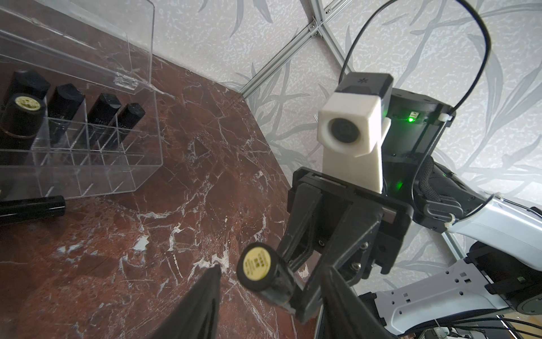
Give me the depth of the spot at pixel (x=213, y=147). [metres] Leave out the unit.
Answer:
0.463
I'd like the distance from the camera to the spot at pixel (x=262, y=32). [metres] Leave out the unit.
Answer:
0.627
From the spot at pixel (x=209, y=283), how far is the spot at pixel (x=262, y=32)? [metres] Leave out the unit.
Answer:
0.719
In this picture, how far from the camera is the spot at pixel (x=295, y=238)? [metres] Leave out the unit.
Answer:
0.140
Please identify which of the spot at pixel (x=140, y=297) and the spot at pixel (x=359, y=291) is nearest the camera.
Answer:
spot at pixel (x=140, y=297)
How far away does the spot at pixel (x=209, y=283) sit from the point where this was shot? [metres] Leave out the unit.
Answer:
0.081
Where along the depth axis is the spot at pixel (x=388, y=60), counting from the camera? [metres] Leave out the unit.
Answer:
0.643
